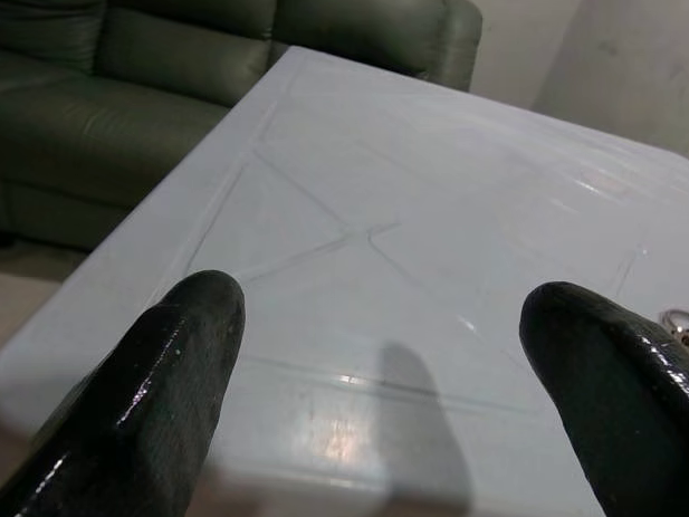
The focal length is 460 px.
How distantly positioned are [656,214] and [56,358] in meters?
0.488

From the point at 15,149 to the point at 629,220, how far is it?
1.126m

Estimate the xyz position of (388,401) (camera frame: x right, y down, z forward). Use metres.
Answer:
(0.013, 0.043, 0.135)

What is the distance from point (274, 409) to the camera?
12.1 centimetres

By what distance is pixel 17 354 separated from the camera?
114 mm

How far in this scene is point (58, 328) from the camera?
0.405 ft

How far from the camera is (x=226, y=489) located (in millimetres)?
108

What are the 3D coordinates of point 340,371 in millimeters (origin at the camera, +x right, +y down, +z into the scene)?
(-1, 35, 141)

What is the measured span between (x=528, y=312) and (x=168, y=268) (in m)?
0.120

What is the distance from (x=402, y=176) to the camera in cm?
32.3

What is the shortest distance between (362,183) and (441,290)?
11.3cm

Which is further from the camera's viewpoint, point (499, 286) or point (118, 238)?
point (499, 286)

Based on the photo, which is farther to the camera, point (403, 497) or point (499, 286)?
point (499, 286)

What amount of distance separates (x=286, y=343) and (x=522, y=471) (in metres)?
0.079

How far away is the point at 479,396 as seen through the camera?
5.83 inches

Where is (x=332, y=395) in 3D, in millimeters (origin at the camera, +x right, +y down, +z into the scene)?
(-4, 40, 132)

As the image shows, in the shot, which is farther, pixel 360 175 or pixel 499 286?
pixel 360 175

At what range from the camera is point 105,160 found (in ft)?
3.220

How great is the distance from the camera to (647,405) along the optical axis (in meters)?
0.064

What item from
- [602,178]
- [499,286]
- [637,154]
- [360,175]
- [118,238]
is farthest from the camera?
[637,154]

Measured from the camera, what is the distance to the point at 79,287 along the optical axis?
0.456ft

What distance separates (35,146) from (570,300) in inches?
45.17

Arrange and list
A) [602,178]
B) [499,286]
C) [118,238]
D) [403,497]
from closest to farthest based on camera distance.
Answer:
[403,497], [118,238], [499,286], [602,178]
